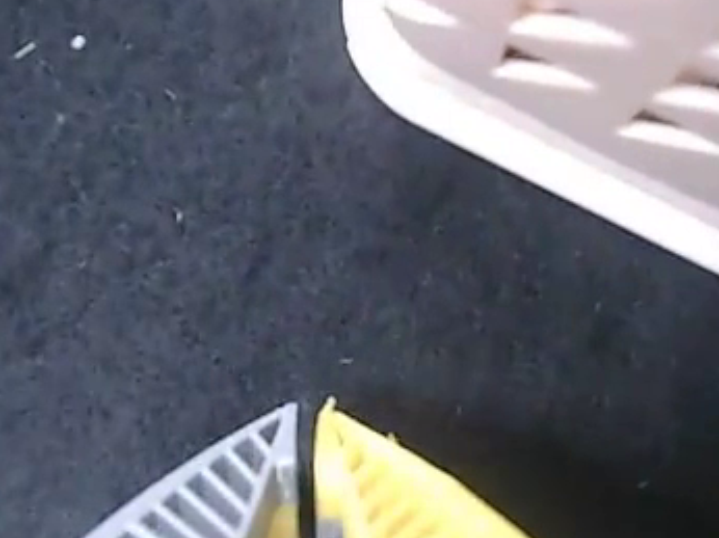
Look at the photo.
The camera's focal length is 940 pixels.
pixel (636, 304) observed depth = 17 centimetres
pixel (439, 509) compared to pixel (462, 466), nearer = Pixel (439, 509)
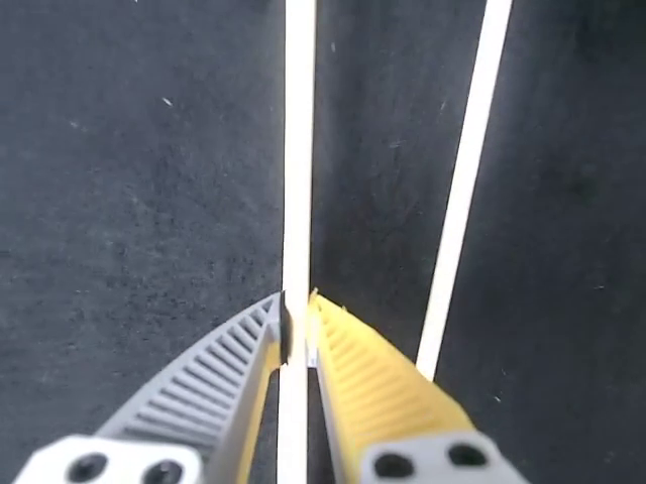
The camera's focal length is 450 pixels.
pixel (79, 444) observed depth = 8 centimetres
